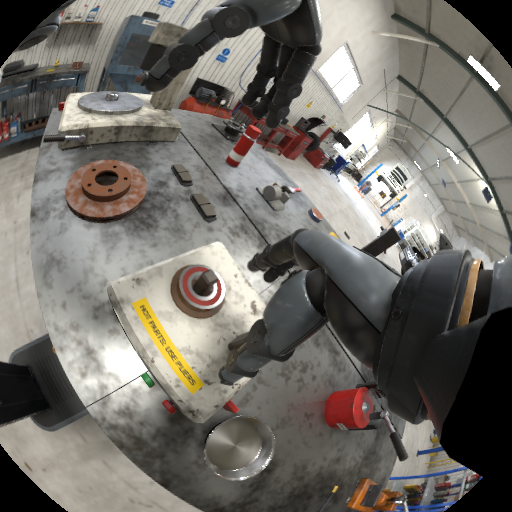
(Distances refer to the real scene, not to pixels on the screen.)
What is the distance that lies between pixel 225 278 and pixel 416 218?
2100.6 cm

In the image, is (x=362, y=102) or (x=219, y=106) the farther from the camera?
(x=362, y=102)

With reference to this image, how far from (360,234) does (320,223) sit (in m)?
4.77

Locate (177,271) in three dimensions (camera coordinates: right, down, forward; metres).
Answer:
(-0.133, 0.026, 0.306)

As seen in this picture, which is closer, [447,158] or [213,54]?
[213,54]

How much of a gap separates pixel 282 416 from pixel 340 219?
4768mm

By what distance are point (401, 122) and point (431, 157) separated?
9.978ft

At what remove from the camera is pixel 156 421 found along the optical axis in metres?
0.21

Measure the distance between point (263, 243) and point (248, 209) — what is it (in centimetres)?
15.3

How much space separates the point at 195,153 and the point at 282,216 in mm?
473

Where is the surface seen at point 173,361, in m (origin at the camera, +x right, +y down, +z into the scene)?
(-0.118, 0.151, 0.228)

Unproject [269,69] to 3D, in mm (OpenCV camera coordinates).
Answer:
(13, -184, 125)

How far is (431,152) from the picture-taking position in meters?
7.03

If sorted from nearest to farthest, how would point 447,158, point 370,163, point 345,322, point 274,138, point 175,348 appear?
point 345,322 < point 175,348 < point 274,138 < point 447,158 < point 370,163

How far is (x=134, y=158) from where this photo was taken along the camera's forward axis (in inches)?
19.62

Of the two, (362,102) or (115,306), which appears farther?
(362,102)

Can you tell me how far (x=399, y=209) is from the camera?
14.71 meters

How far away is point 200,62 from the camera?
173.2 centimetres

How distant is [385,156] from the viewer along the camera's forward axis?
1384.0 centimetres

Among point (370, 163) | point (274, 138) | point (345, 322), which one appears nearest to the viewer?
point (345, 322)

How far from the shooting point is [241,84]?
2.54m

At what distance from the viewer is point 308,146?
16.524ft

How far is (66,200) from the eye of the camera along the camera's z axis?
0.29 metres
